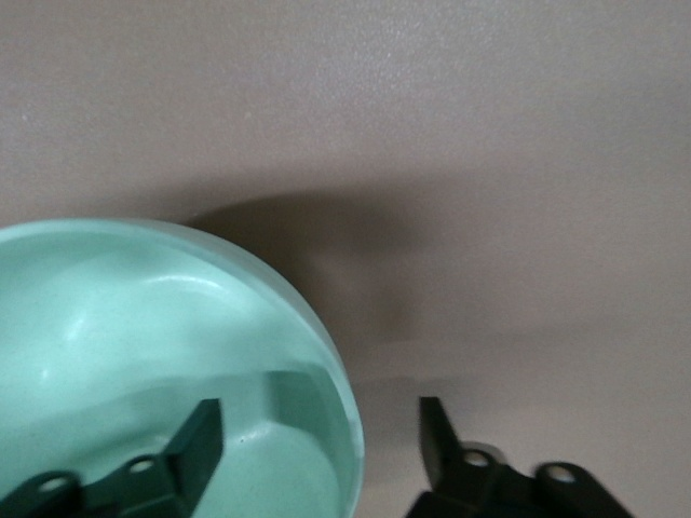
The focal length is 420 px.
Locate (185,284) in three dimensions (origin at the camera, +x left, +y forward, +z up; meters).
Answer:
(0.060, 0.153, -0.009)

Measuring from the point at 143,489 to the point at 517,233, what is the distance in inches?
5.31

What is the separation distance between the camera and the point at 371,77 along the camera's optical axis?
0.433 ft

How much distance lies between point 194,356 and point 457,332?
0.333ft

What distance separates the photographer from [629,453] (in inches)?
6.81

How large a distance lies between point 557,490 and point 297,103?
128 mm

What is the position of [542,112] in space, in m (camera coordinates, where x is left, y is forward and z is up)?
(-0.063, 0.134, 0.048)

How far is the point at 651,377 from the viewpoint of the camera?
16.2cm

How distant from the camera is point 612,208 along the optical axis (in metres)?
0.14

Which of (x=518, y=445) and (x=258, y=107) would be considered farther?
(x=518, y=445)

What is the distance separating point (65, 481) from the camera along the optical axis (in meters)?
0.10

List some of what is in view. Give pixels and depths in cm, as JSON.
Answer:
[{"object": "green bowl", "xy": [129, 324], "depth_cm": 15.8}]

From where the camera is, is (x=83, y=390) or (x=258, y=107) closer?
(x=258, y=107)

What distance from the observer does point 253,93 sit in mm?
134

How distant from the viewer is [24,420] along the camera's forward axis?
14.9cm

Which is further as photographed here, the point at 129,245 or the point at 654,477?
the point at 654,477

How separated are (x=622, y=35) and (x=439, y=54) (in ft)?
0.18

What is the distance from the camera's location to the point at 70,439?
0.518ft
